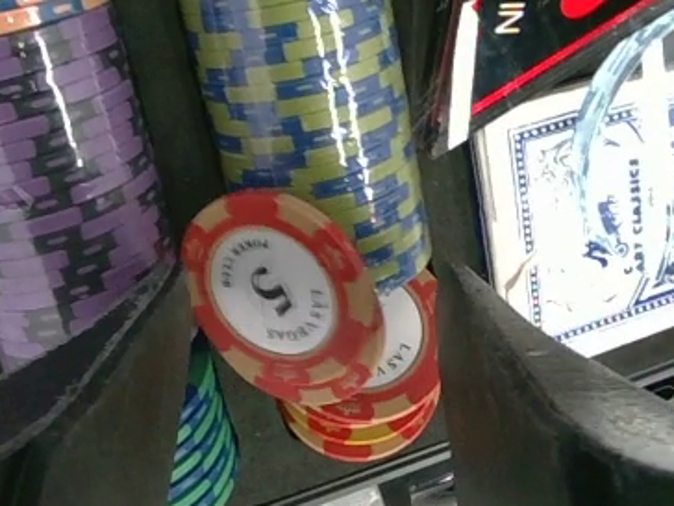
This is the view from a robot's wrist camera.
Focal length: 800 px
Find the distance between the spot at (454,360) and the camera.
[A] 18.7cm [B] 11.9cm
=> B
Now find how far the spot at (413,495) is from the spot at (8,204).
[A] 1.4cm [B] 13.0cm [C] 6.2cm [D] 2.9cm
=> B
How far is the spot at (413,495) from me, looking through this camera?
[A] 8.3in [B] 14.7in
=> A
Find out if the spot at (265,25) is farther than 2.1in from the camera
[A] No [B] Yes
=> B
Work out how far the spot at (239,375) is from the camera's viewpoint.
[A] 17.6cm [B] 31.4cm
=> A
